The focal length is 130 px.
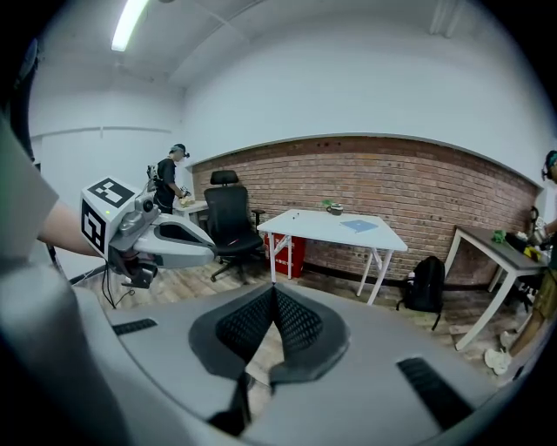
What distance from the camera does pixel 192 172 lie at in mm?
2247

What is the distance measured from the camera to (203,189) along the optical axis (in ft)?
7.122

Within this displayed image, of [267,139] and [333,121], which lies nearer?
[333,121]

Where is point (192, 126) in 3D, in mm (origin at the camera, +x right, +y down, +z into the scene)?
(-1442, -1603, 1785)

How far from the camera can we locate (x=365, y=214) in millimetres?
1082

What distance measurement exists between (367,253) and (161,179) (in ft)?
7.874

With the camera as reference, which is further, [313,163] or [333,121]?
[313,163]

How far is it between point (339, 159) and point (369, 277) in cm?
123.6

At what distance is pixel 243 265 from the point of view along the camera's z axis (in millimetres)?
1633

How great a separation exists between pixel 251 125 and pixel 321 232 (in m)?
1.372

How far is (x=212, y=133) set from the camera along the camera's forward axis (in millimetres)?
1594

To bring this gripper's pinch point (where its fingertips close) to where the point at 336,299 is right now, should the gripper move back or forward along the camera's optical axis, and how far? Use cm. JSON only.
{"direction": "back", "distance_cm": 3.6}

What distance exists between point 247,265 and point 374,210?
155.3cm

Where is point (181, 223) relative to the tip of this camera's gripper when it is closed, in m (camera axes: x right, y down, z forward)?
(-0.139, -0.046, 0.072)

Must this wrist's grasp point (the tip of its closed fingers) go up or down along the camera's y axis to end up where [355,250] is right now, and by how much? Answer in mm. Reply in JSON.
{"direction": "down", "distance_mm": 268}

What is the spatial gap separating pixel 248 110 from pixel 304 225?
1460 millimetres

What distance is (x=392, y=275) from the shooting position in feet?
3.421

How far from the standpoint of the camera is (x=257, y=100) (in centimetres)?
117.4

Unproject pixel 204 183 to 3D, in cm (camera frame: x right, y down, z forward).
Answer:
(-124.3, -62.6, 211.0)

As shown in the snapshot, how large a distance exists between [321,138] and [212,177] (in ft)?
4.236

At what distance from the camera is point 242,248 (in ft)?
3.915

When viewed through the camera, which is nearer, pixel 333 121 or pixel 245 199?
pixel 333 121

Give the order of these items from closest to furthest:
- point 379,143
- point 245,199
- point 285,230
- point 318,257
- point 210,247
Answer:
point 210,247, point 285,230, point 379,143, point 318,257, point 245,199

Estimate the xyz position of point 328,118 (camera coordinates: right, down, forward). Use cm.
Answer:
(45.2, -86.8, 92.5)

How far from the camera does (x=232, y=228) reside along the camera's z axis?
153.4 cm

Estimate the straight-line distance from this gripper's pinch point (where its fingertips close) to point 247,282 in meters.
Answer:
1.416

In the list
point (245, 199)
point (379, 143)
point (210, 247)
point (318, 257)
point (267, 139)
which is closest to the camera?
point (210, 247)
